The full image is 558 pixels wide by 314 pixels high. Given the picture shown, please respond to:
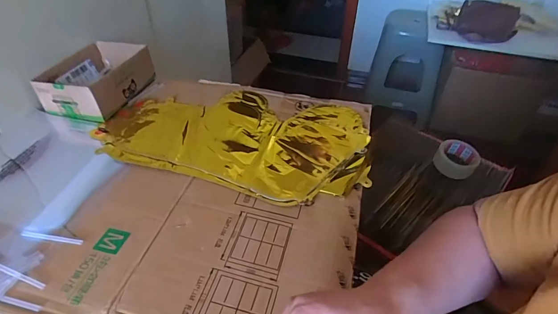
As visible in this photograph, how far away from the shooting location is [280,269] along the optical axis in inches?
16.06

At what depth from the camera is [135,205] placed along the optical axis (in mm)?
465

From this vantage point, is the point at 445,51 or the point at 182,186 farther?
the point at 445,51

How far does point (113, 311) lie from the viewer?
1.188ft

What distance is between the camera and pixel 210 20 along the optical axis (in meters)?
1.427

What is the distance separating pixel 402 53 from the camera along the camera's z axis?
2.084 meters

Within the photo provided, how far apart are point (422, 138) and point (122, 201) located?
883 millimetres

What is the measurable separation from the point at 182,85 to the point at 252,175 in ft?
1.084

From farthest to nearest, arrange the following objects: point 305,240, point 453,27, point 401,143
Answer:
point 453,27 > point 401,143 > point 305,240

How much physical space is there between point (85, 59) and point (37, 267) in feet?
1.558

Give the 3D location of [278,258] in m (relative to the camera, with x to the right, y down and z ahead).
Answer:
(-0.001, 0.124, 0.417)

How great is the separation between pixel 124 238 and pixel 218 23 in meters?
1.214

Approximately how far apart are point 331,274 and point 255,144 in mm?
242

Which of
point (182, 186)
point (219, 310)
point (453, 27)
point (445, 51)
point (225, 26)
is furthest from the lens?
point (445, 51)

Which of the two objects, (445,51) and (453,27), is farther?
(445,51)

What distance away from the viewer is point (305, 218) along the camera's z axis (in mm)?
463

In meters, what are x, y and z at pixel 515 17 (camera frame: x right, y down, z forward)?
(1.294, -0.765, 1.876)

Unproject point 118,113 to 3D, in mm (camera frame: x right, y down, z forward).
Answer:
(-302, -81, 645)

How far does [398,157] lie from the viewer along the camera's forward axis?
0.929m

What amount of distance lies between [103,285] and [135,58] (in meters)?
0.455

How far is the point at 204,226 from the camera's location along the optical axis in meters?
0.446

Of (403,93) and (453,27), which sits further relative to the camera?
(403,93)

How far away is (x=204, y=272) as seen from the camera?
40.0 centimetres
